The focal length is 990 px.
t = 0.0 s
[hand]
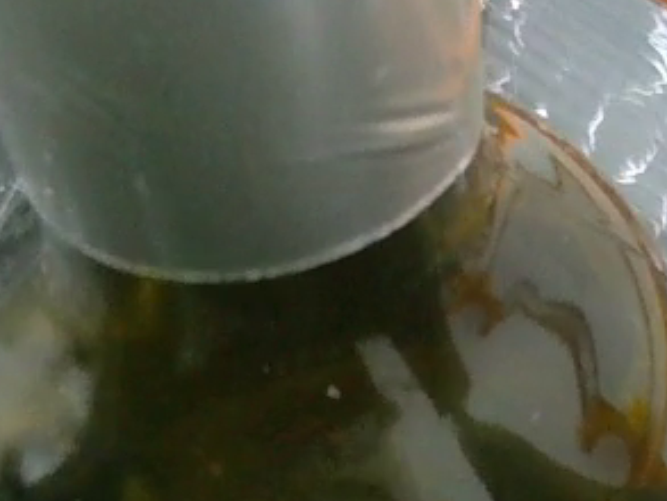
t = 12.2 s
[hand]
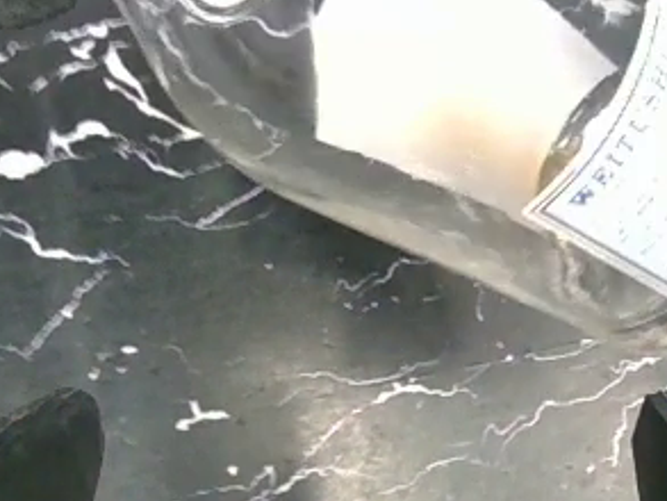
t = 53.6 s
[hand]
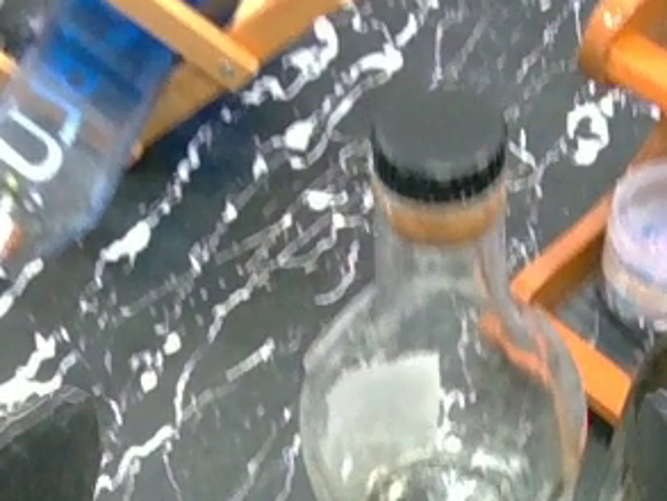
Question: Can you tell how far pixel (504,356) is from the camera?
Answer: approx. 25.4 cm

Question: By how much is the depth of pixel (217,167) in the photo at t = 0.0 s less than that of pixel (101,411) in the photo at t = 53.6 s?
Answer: 40.0 cm

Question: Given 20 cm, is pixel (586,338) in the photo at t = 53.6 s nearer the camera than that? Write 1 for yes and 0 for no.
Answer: 0

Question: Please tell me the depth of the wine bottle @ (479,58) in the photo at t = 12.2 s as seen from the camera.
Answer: approx. 17.8 cm

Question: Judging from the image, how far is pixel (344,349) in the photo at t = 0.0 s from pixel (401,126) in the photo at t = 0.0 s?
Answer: approx. 1.7 cm

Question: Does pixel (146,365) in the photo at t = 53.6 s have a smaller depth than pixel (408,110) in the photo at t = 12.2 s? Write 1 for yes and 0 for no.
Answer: 0

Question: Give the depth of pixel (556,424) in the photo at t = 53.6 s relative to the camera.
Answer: approx. 27.8 cm

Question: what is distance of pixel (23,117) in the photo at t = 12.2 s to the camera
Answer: approx. 33.5 cm

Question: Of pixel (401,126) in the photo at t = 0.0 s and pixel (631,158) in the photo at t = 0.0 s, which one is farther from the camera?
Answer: pixel (631,158) in the photo at t = 0.0 s

